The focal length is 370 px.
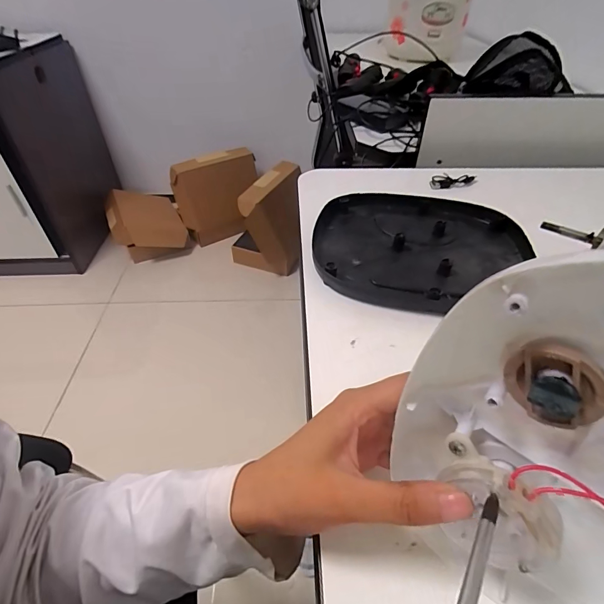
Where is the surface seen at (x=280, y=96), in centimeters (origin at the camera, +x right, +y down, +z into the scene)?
(-7.3, -69.7, 126.1)

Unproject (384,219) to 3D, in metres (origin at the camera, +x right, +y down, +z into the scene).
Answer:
(0.098, -0.099, 0.446)

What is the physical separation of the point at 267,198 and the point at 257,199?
0.04 meters

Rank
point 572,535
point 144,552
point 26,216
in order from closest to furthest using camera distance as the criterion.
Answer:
point 572,535 → point 144,552 → point 26,216

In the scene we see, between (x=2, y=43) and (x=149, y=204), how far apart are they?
64.9 cm

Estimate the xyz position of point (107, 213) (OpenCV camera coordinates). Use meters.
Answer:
(-0.810, -0.369, 1.546)

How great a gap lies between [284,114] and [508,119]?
0.97 m

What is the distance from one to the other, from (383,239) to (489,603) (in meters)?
0.32

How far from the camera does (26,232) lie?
1.36 m

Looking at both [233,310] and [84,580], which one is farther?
[233,310]

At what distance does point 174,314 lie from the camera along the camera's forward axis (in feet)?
4.68

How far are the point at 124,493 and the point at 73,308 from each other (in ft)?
4.46

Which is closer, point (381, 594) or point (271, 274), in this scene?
point (381, 594)

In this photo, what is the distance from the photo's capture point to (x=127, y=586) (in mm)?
223

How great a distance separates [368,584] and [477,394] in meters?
0.12

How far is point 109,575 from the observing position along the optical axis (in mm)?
223

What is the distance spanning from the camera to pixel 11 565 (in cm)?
22.9

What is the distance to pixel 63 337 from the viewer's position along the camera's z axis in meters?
1.42

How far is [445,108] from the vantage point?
1.847 feet

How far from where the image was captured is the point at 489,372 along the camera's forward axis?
6.62 inches

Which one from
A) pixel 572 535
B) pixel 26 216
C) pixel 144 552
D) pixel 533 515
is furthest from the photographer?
pixel 26 216

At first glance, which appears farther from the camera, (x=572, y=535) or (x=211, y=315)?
(x=211, y=315)

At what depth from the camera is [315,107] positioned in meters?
1.16
